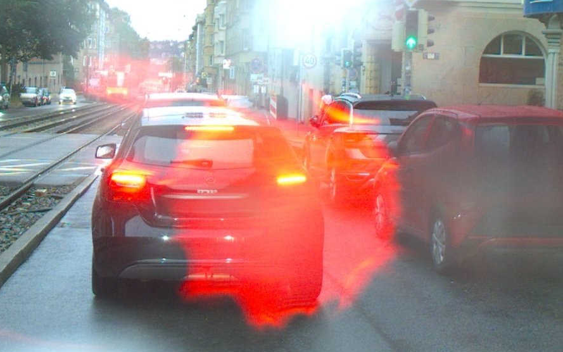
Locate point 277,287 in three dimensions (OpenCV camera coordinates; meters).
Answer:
(-0.03, 0.77, 7.56)

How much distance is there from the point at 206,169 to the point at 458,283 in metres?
2.69

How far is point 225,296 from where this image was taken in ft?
24.1

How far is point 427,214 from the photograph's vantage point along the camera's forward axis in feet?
32.5

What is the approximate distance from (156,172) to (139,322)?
1.02m

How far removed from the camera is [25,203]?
14811 mm

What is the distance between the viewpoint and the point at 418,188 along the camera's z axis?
1018 cm

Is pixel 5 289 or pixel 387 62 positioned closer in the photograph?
pixel 5 289

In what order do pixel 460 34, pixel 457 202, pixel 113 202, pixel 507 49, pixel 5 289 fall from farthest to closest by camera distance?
pixel 507 49, pixel 460 34, pixel 457 202, pixel 5 289, pixel 113 202

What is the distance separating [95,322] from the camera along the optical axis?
717 centimetres

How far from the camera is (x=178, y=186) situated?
24.2 ft

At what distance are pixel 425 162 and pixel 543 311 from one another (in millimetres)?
1764

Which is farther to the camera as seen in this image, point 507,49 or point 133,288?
point 507,49

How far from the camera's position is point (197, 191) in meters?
7.37

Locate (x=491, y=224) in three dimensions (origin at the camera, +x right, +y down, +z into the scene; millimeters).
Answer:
(1803, 391, 9052)

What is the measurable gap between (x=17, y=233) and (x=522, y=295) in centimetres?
540

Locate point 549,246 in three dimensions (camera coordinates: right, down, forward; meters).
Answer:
(2.37, 0.59, 9.38)

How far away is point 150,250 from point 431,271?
9.55 ft

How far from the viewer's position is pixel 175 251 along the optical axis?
24.3 ft

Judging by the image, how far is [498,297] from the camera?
8.95 m

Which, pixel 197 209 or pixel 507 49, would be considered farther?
pixel 507 49

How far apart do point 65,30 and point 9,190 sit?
6175 cm

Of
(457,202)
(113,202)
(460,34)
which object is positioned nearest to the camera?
(113,202)
